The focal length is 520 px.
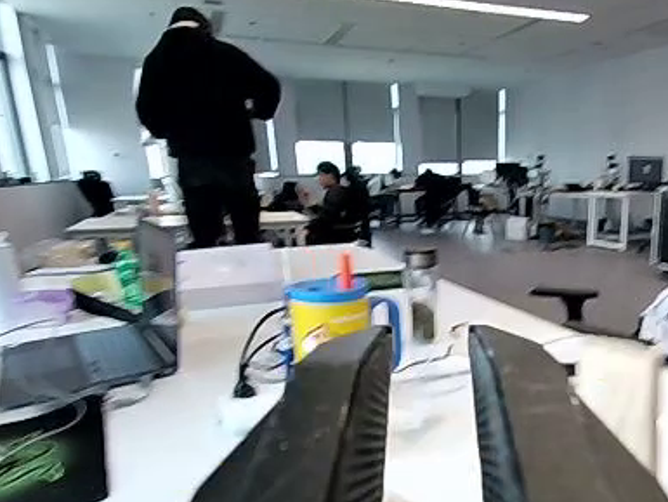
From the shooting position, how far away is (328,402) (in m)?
0.070

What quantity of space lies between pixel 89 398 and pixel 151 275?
33.1cm

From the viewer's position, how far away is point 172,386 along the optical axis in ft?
2.815

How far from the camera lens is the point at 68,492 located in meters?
0.583

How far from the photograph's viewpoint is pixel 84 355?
39.17 inches

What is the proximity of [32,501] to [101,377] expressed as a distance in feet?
1.035

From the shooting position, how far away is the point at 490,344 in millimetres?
80

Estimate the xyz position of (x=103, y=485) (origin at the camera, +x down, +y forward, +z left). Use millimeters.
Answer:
(252, 590, 243)

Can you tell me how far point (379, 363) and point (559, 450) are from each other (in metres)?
0.033

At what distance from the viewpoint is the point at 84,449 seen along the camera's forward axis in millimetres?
674

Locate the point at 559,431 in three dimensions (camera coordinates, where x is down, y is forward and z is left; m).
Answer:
(0.022, 0.059, -0.027)

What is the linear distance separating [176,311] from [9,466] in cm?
38.8

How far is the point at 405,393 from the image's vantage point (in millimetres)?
746

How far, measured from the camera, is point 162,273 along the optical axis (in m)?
1.054

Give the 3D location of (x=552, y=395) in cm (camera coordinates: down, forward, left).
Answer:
(1.9, 6.5, -2.9)

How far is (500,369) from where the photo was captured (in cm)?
7.3
